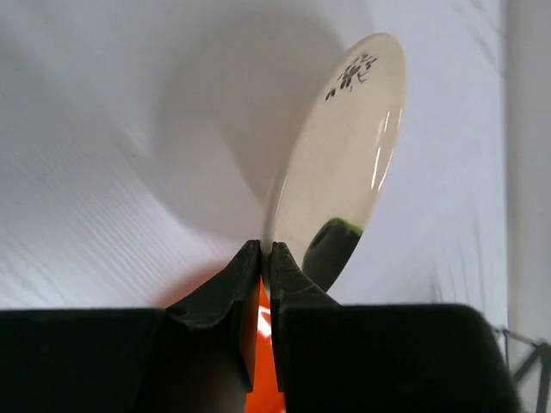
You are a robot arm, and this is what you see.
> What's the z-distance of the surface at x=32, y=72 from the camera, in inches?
About 5.5 in.
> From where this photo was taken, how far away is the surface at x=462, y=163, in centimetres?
Roughly 34.8 cm from the viewpoint.
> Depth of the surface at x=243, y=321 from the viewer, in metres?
Roughly 0.080 m from the viewpoint.
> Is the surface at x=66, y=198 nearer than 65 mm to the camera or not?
no
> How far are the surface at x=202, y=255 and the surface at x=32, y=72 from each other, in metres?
Best guess: 0.125 m.
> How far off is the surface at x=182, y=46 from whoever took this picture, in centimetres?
About 16.6 cm.
